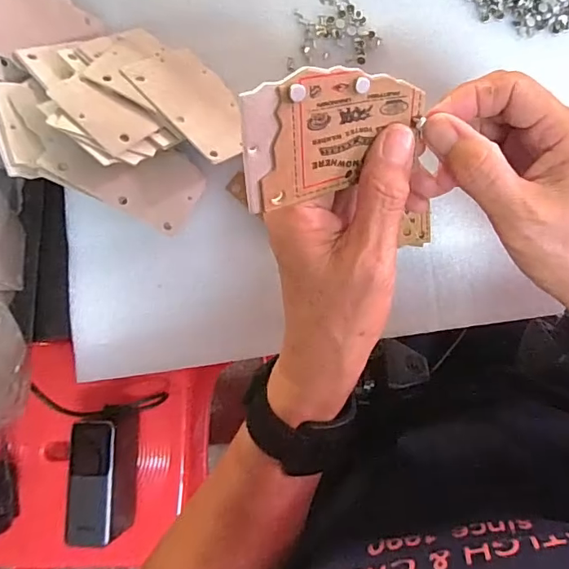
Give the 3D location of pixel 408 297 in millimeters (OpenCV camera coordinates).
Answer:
(87, 7, 326)

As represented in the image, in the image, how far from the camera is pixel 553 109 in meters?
0.185

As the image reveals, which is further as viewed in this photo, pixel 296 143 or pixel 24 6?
pixel 24 6

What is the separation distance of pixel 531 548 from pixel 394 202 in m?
0.167

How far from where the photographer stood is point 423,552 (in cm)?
24.5

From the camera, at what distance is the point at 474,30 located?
0.982ft

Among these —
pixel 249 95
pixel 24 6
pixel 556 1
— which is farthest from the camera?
pixel 24 6

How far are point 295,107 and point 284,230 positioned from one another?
5.6 centimetres

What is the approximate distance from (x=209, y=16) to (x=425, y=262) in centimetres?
23.5

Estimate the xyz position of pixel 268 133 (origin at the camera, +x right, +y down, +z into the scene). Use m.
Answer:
(-0.005, -0.060, 0.186)

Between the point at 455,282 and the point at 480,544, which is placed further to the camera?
the point at 455,282

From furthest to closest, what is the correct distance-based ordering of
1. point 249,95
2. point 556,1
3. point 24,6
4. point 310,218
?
1. point 24,6
2. point 556,1
3. point 310,218
4. point 249,95

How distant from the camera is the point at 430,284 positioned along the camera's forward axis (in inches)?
12.66

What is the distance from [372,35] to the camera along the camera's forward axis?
0.312 meters

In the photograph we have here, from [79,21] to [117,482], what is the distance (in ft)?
1.652

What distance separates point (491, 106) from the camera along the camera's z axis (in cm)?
19.9

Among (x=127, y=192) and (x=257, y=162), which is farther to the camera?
(x=127, y=192)

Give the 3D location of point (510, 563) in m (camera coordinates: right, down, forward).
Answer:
(0.100, 0.119, 0.218)

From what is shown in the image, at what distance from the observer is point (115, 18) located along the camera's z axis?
35.9cm

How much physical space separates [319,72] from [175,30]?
0.218 metres

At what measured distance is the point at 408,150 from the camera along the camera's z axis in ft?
0.674

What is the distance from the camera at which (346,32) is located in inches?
12.48

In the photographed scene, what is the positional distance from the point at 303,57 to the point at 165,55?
3.59 inches
